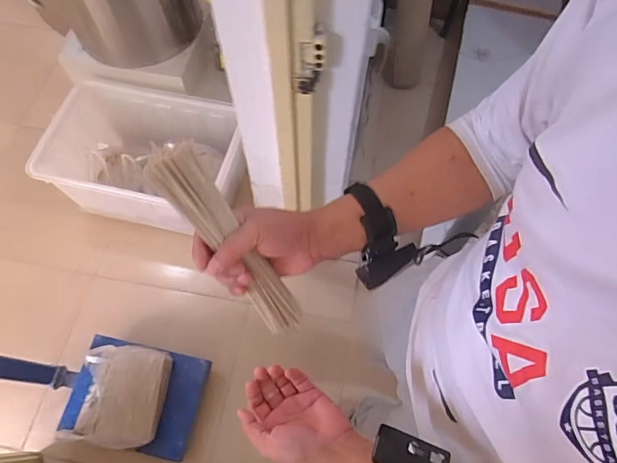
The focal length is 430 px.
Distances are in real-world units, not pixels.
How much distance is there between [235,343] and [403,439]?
1.201 m

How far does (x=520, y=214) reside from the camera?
32.7cm

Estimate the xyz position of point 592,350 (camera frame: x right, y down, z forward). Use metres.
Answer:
(0.169, 0.071, 0.253)

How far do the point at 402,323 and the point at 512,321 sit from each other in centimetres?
42.0

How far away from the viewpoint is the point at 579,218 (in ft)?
0.876

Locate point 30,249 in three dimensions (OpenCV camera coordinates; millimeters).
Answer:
(-1137, 73, 1736)

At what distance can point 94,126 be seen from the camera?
1.556 m

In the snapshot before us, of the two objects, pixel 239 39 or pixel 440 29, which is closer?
pixel 239 39

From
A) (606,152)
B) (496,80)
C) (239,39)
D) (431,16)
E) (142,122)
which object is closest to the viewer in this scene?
(606,152)

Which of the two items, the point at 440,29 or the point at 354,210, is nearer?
the point at 354,210

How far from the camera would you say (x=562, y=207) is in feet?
0.921

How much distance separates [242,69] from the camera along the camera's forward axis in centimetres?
98.4

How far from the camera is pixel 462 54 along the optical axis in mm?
1907

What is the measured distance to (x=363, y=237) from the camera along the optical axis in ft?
1.519

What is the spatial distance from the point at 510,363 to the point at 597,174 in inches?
5.84

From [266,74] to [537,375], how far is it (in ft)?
2.937

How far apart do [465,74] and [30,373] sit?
78.24 inches

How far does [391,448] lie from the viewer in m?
0.403

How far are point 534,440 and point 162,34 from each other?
5.572 ft

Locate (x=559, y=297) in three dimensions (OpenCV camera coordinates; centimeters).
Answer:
(16.7, 4.4, 28.3)

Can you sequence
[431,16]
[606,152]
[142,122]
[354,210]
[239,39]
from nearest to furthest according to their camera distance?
1. [606,152]
2. [354,210]
3. [239,39]
4. [142,122]
5. [431,16]

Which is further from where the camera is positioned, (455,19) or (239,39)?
(455,19)

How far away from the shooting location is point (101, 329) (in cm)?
144.6
